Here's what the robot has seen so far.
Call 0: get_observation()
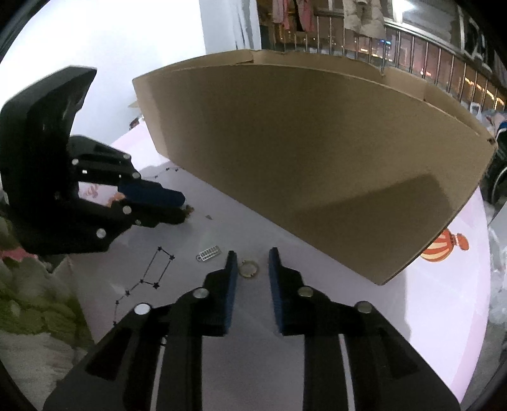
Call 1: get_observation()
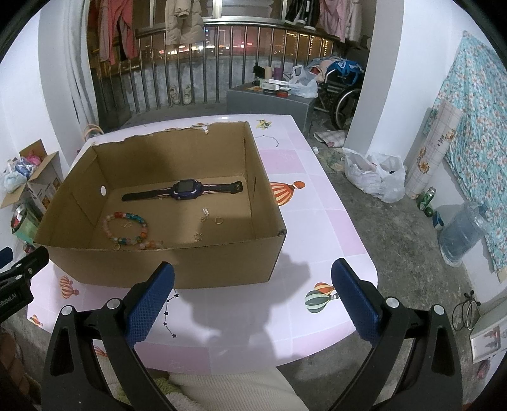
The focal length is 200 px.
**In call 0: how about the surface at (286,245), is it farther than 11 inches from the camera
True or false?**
false

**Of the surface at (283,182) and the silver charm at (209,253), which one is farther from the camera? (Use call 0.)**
Seen from the camera, of the silver charm at (209,253) and the surface at (283,182) the further one is the silver charm at (209,253).

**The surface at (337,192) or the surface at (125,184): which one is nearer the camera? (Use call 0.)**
Of the surface at (337,192) and the surface at (125,184), the one in front from the camera's view is the surface at (337,192).

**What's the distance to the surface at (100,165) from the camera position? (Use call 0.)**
The z-distance from the camera to the surface at (100,165) is 5.0 inches.

